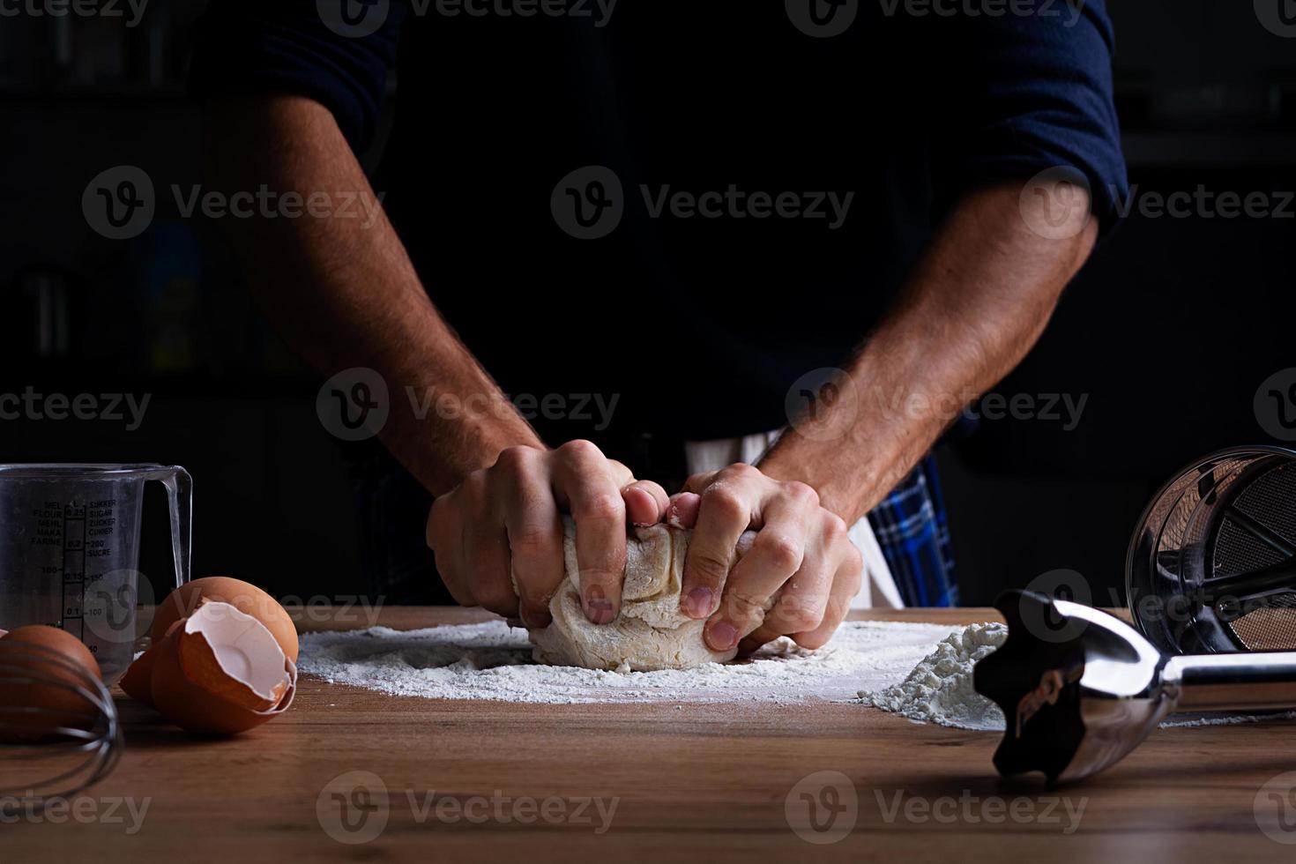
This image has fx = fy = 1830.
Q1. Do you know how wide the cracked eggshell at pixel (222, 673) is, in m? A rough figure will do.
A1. 0.05 meters

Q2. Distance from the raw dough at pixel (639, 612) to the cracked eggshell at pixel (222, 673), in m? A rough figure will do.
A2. 0.22 meters

